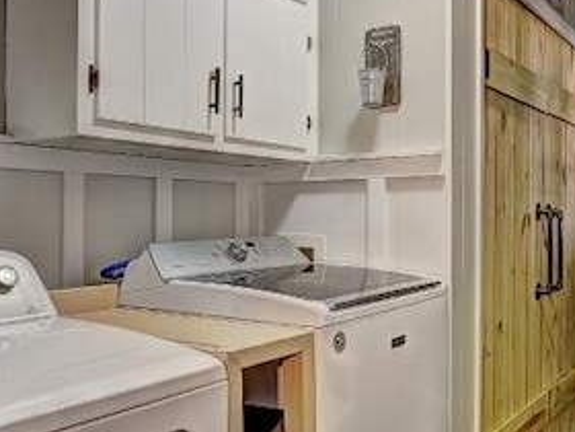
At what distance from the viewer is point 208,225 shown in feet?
8.06

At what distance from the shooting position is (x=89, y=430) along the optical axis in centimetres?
102

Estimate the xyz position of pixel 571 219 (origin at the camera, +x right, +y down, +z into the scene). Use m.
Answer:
(1.49, 0.02, 3.40)

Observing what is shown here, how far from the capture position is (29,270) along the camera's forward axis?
65.5 inches

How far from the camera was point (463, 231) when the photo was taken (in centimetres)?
223

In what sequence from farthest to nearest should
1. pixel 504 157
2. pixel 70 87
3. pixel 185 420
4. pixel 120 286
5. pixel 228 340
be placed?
pixel 504 157
pixel 120 286
pixel 70 87
pixel 228 340
pixel 185 420

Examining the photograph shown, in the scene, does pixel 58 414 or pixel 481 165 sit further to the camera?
pixel 481 165

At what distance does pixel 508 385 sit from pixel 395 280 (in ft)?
3.13

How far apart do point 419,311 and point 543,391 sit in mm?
1399

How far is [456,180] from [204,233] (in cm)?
91

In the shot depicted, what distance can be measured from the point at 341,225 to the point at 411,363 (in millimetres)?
645

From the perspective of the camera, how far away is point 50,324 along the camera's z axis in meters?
1.56

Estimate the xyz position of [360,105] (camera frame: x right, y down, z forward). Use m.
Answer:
(0.26, -0.38, 2.31)

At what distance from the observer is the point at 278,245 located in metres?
2.40

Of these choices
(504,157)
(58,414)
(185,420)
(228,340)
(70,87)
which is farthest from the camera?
(504,157)

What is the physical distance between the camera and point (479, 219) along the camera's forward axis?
2.29 metres

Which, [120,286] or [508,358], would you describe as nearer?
[120,286]

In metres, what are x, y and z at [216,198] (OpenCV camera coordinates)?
(-0.25, -0.06, 2.49)

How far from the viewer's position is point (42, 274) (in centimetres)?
195

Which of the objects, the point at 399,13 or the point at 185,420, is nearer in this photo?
the point at 185,420

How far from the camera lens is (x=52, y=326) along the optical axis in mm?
1539

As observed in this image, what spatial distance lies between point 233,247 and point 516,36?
147cm

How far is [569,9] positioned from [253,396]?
8.89 feet
